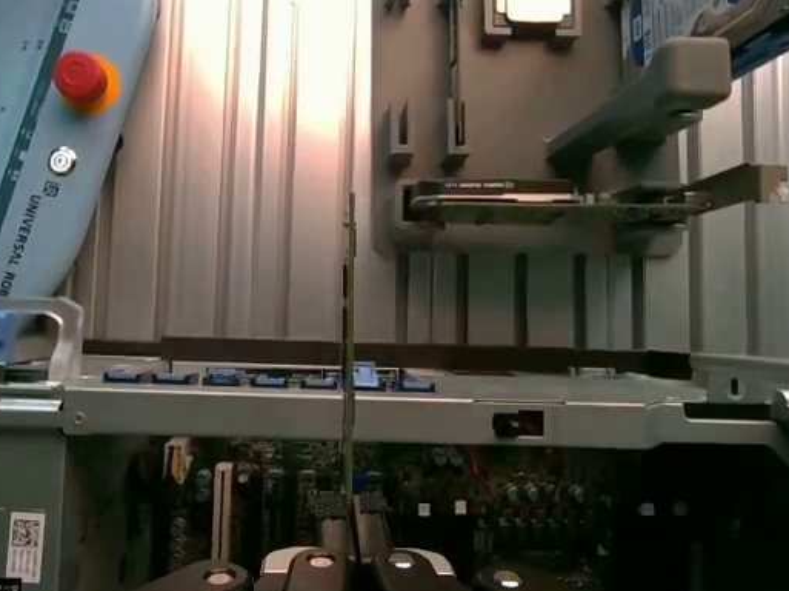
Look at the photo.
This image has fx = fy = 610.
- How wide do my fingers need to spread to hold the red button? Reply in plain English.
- My estimate is 3 cm.
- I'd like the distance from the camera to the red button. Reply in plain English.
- Somewhere near 35 cm.
